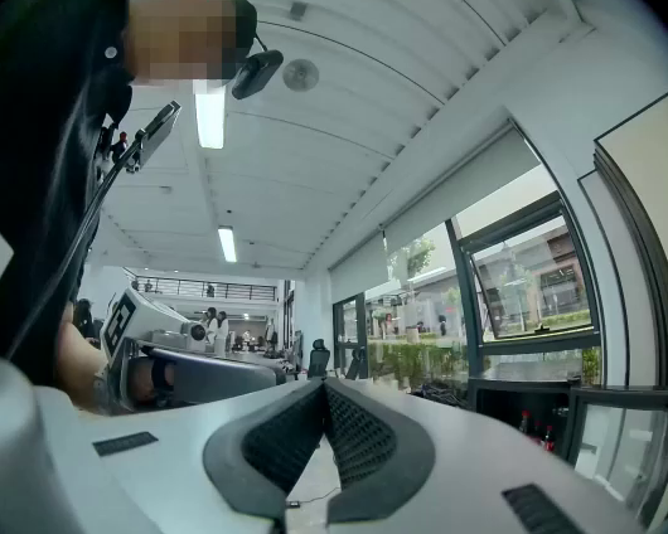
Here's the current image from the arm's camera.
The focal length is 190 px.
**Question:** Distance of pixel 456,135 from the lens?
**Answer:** About 4.0 feet.

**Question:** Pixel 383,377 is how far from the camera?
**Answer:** About 7.2 feet.

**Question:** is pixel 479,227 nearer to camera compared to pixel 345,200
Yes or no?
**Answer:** Yes.

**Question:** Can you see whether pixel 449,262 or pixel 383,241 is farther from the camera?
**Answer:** Pixel 383,241.

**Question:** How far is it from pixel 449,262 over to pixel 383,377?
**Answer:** About 5.3 feet.

